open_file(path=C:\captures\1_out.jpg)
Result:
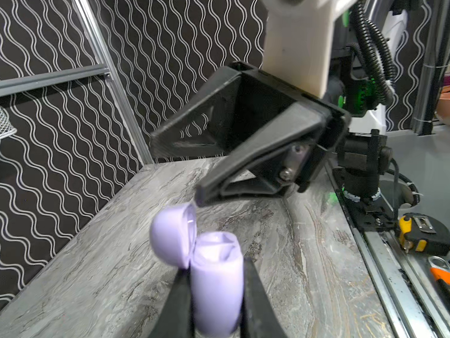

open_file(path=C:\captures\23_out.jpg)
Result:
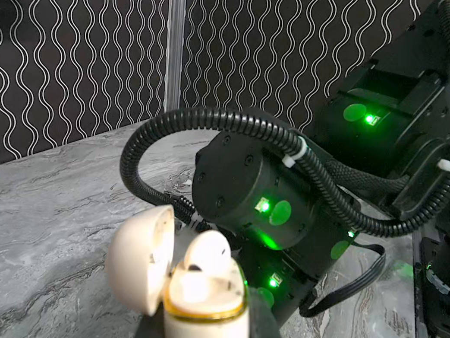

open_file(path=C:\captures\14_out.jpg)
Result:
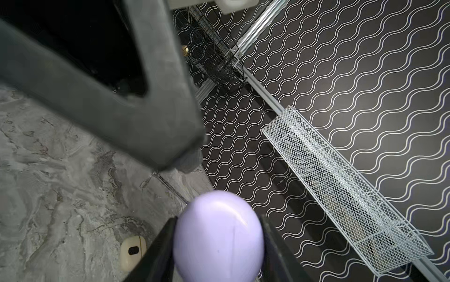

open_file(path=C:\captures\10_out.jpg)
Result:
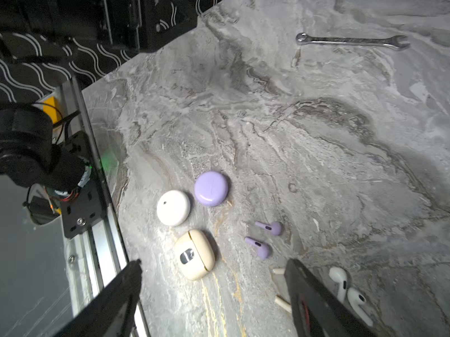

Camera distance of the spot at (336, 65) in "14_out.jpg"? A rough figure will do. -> 53 cm
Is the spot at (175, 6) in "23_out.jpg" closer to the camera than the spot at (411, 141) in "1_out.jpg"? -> nope
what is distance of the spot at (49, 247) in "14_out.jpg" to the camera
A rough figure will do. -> 24 cm
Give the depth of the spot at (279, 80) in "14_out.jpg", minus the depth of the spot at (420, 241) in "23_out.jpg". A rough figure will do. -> 9 cm
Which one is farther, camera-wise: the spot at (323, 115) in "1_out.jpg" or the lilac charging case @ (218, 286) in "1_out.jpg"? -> the spot at (323, 115) in "1_out.jpg"
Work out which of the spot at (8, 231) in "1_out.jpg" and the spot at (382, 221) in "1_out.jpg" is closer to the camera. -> the spot at (382, 221) in "1_out.jpg"
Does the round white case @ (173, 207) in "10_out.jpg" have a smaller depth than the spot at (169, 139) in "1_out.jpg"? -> nope
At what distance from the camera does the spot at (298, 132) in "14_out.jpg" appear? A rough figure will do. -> 44 cm
